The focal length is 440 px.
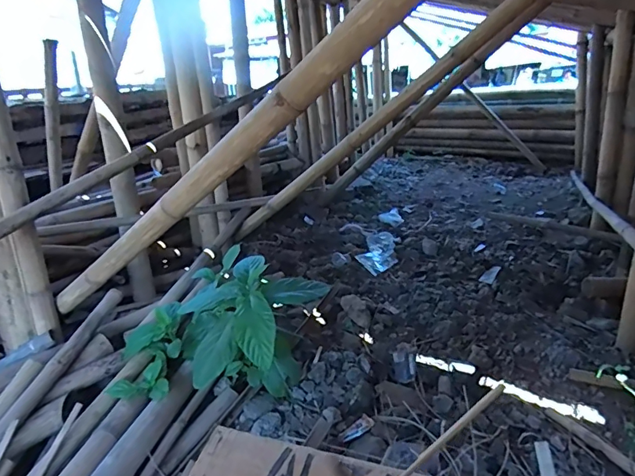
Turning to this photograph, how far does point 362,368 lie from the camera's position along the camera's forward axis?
56.66 inches

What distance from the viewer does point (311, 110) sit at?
2.790 meters

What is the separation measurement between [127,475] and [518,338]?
1286 millimetres

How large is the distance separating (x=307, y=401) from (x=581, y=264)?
1.480 metres

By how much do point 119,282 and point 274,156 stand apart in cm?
138.9

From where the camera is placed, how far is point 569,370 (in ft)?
4.510

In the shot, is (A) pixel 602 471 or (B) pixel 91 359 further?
(B) pixel 91 359

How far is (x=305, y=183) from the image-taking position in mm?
1868

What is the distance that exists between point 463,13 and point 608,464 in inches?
92.68

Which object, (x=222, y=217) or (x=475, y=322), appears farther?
(x=222, y=217)

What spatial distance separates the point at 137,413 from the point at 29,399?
0.871ft

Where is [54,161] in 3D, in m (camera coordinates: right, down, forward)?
(-1.425, -0.416, 2.378)

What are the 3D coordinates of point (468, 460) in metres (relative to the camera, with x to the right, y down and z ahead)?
(0.372, 0.548, 1.082)

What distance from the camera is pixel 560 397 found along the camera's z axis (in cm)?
130.9

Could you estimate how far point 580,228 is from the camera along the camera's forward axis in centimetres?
234.7

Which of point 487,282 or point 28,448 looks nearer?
point 28,448

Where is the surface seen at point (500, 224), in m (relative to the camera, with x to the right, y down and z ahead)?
(1.070, -0.077, 2.574)

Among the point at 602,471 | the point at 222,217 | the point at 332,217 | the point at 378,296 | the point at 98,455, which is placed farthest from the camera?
the point at 332,217

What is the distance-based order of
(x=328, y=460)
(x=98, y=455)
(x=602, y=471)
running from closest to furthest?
(x=328, y=460) < (x=98, y=455) < (x=602, y=471)

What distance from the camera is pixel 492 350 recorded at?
1499 millimetres

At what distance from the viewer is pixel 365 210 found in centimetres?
282.9

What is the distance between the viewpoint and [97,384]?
1220 millimetres

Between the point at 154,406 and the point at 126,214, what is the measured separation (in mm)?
840
